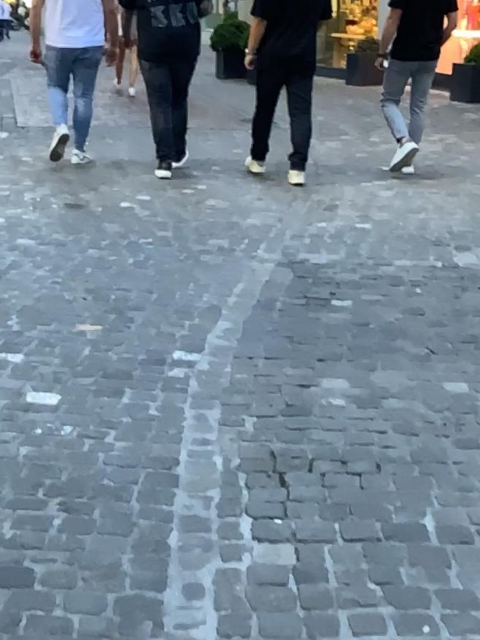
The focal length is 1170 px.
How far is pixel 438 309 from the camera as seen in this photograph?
15.8ft

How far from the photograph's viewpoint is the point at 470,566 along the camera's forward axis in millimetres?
2701

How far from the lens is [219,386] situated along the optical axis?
12.9ft

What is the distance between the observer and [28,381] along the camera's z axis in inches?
152

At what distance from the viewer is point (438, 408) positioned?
3750 mm

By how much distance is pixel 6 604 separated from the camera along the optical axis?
8.03 ft

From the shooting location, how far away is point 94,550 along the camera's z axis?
2733mm
